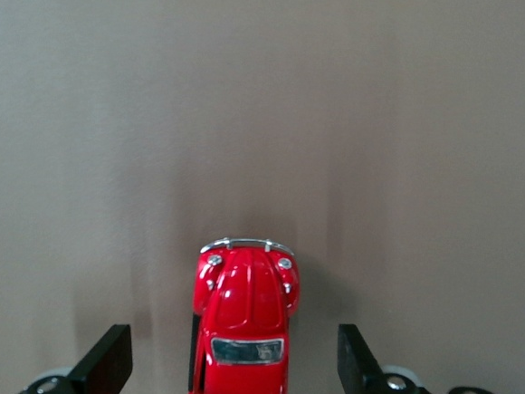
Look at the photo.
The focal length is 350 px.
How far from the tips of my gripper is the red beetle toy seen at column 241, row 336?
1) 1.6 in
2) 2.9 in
1
